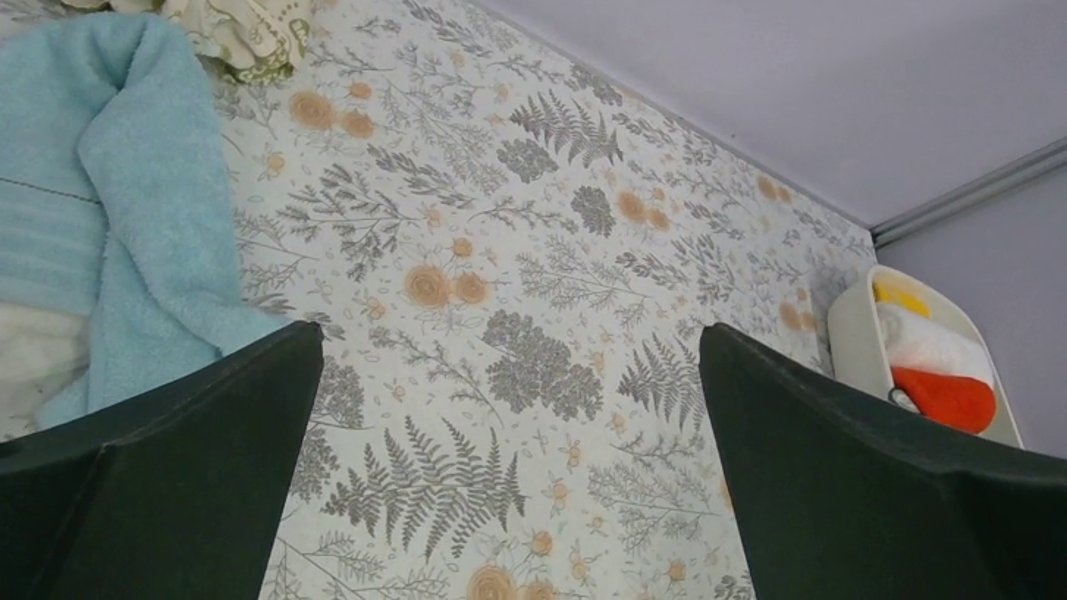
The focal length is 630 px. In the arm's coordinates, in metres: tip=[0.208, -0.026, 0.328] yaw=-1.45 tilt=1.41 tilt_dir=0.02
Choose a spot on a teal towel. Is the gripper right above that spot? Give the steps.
Teal towel: pixel (62, 173)
Spot straight below the gripper: (247, 499)
Offset right in the picture ≈ -0.146 m
Offset up in the picture ≈ 0.166 m
Picture right, in the arm's axes = (cos(yaw), sin(yaw)) = (cos(-1.45), sin(-1.45)) = (0.121, -0.993)
Picture up, in the arm's axes = (-sin(yaw), cos(yaw)) = (0.993, 0.121)
Move = offset right × picture right + offset up × picture up = -0.146 × (0.121, -0.993) + 0.166 × (0.993, 0.121) = (0.147, 0.165) m
Goal = tip + move = (0.208, -0.026) + (0.147, 0.165) = (0.355, 0.139) m
Distance to move = √(0.147² + 0.165²) = 0.221 m
Lined up (within 0.02 m)? 0.221 ≥ 0.02, so no
